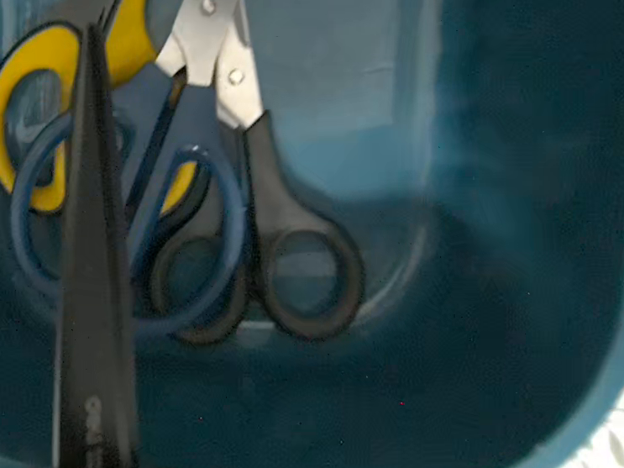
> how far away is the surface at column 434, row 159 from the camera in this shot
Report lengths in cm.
18.7 cm
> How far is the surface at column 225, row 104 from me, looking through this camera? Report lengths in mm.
166 mm
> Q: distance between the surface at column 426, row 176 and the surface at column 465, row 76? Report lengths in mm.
28 mm
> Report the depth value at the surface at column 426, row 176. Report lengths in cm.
18.8 cm
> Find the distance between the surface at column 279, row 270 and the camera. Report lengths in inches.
7.1 in
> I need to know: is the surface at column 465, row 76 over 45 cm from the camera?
no
